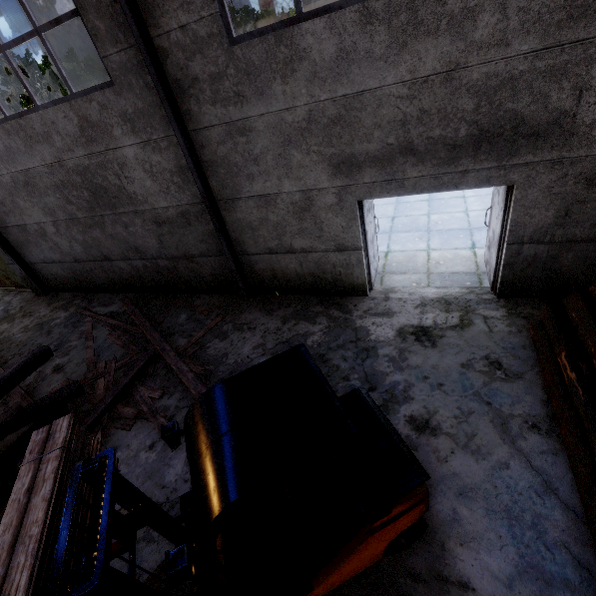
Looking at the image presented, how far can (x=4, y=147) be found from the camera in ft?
24.2

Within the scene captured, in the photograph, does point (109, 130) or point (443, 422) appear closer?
point (443, 422)

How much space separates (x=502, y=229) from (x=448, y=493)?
420cm

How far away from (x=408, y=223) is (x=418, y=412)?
6185 millimetres

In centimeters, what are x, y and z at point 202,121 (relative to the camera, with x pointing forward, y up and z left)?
(559, 312, 169)

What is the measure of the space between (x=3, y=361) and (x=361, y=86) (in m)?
10.5

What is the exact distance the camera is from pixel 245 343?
22.0 feet

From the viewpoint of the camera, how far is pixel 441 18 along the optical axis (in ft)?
12.7

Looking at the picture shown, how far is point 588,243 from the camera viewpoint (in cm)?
500

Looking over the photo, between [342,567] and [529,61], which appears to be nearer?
[342,567]

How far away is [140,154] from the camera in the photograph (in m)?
6.40

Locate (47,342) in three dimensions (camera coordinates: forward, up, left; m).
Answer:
(8.55, -1.21, 6.72)

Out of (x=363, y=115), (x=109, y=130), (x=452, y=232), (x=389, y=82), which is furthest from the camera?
(x=452, y=232)

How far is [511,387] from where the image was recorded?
15.3 feet

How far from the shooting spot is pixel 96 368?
7099 mm

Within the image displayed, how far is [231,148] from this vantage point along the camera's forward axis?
575cm

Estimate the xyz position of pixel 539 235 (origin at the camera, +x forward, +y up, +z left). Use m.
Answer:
(5.14, 1.01, -3.88)

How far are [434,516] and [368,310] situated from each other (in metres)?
3.68

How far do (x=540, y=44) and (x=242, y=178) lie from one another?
462 centimetres

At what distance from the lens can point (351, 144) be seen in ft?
16.7

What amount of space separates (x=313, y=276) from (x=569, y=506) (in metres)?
5.19

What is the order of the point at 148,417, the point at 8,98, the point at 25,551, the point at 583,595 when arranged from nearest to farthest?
the point at 25,551
the point at 583,595
the point at 148,417
the point at 8,98

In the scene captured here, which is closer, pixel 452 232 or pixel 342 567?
pixel 342 567
